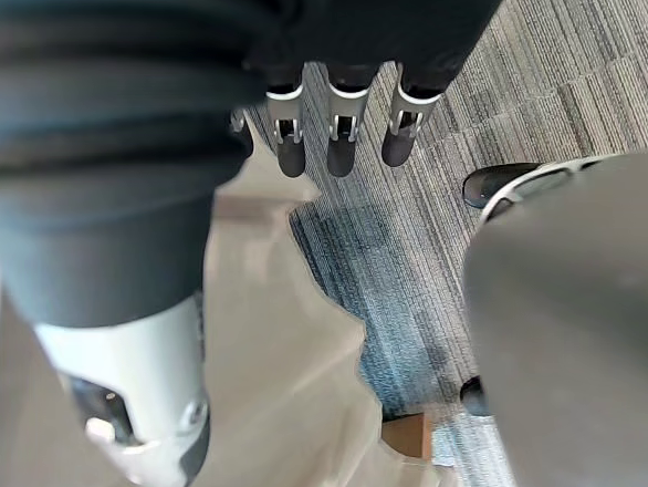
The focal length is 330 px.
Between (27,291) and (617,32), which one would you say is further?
(617,32)

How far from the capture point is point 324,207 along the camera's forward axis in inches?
25.19

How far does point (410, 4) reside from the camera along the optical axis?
0.069 m

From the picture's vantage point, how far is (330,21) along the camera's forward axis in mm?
66

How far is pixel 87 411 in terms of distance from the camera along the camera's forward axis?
59 mm

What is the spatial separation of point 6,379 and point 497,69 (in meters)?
0.661

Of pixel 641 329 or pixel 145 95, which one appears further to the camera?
pixel 641 329

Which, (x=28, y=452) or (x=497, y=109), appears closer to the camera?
(x=28, y=452)

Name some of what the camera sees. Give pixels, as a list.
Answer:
- beige bed skirt (273,408)

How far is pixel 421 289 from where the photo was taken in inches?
23.40

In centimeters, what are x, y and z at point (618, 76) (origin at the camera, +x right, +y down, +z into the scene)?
(43.4, -24.5, 49.2)

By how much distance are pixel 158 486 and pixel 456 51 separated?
12.3cm

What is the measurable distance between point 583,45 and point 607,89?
0.075 meters

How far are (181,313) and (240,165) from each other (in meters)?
0.030

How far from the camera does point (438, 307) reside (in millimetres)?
587

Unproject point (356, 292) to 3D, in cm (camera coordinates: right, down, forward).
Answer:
(6.3, 9.3, 62.8)

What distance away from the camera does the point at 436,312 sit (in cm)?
58.9

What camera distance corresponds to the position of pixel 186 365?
0.065m
